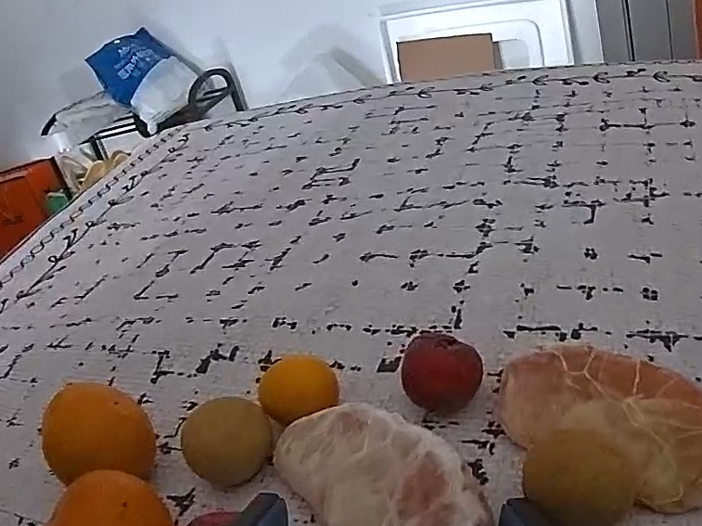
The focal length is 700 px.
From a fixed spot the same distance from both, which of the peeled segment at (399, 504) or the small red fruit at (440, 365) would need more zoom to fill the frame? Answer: the small red fruit
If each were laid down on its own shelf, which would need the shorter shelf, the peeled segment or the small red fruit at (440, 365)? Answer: the small red fruit
